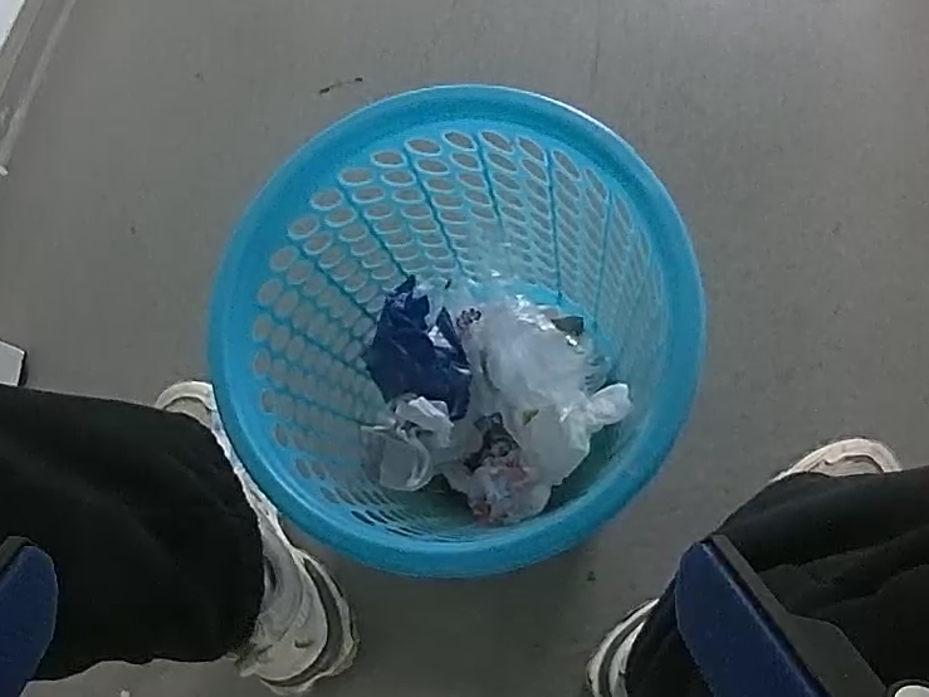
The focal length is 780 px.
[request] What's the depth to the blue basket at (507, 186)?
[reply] The blue basket at (507, 186) lies at roughly 49.3cm from the camera.
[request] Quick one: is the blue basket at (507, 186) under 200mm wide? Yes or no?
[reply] No
